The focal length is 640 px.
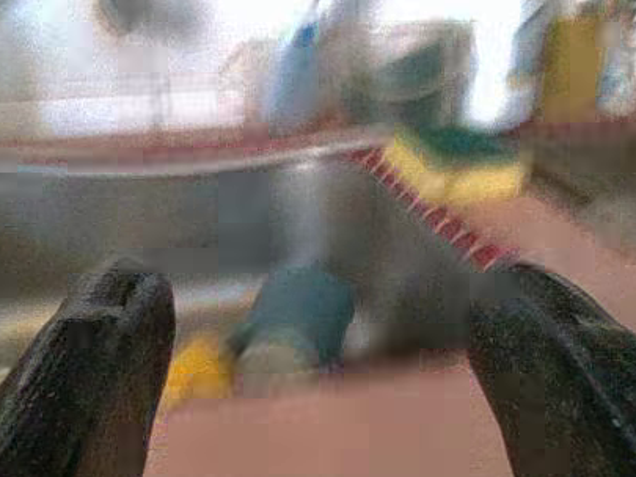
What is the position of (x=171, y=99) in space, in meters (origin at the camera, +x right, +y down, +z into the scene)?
(-0.137, -0.130, 0.584)

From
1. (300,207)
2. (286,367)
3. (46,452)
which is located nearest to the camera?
(46,452)

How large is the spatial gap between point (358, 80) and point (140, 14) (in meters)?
0.201

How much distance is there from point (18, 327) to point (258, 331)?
219 millimetres

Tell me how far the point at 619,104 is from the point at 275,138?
362mm

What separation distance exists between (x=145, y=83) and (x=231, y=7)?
10.4 cm

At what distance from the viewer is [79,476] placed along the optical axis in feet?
0.195

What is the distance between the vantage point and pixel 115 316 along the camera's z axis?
77 millimetres

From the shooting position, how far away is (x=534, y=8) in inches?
21.67

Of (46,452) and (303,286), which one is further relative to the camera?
(303,286)

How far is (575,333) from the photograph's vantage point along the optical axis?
0.079 metres

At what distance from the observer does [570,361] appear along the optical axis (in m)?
0.076

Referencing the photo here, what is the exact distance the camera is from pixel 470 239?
0.393 m

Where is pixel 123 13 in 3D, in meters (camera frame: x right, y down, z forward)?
(-0.150, -0.174, 0.478)

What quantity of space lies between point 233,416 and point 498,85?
42.4 cm

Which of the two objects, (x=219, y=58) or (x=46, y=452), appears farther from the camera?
(x=219, y=58)

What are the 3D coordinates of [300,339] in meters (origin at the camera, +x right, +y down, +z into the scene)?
(-0.013, 0.072, 0.450)

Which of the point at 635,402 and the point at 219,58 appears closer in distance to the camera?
the point at 635,402

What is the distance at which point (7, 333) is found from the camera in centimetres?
51.4

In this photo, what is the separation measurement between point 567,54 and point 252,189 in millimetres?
348

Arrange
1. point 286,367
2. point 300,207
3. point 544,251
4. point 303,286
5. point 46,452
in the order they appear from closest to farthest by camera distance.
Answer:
point 46,452, point 544,251, point 286,367, point 303,286, point 300,207

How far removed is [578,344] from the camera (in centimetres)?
7.7

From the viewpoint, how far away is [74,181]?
0.498 meters
